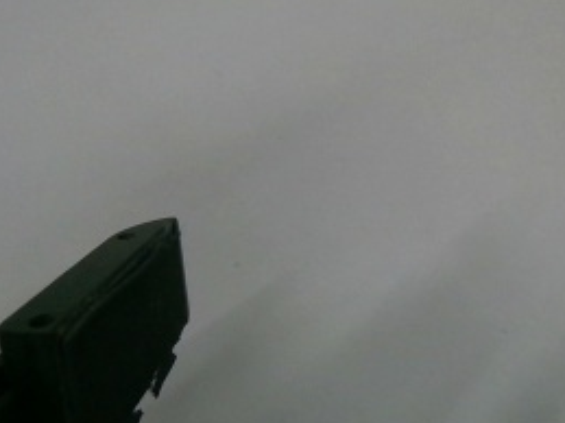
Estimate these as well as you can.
Comparing the surface at x=295, y=27 and the surface at x=136, y=168, the smaller distance from the camera belongs to the surface at x=136, y=168.
Along the camera's viewing axis, the surface at x=258, y=116 is 161 millimeters out.
Between the surface at x=419, y=186 and the surface at x=151, y=7, the one closer to the camera is the surface at x=419, y=186.
The surface at x=295, y=395 sits 113 millimeters from the camera.
The surface at x=347, y=256 sits 131 millimeters from the camera.
